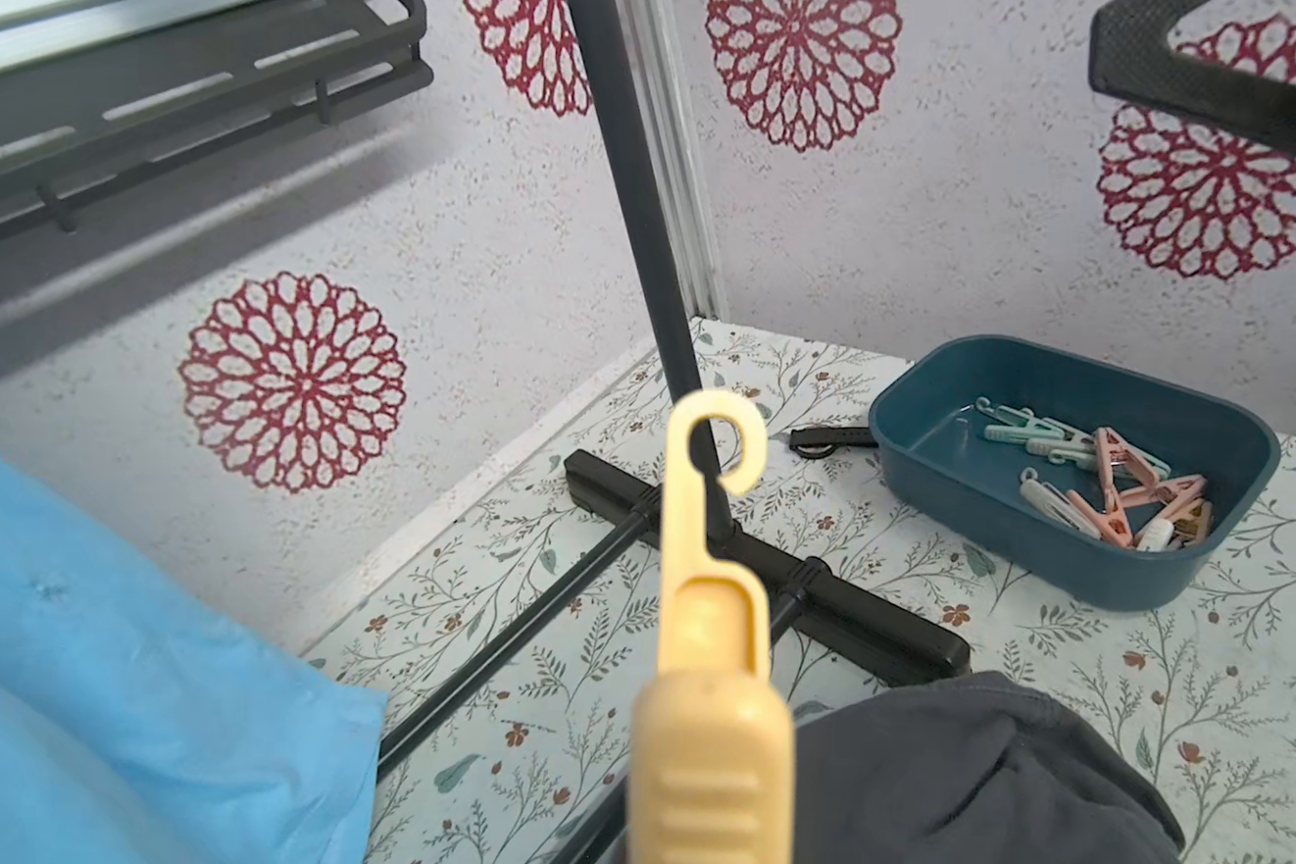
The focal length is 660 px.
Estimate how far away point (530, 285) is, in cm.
64.8
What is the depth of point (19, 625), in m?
0.273
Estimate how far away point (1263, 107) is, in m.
0.146
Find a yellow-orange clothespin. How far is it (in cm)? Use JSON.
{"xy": [712, 722], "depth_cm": 5.8}
